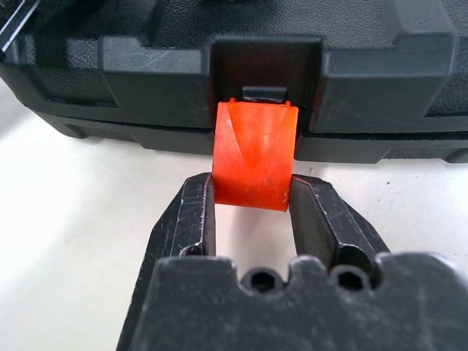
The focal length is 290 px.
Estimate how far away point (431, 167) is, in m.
0.144
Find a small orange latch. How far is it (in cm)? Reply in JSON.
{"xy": [254, 154], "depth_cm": 9.7}
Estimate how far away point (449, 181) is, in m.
0.140
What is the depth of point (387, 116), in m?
0.097
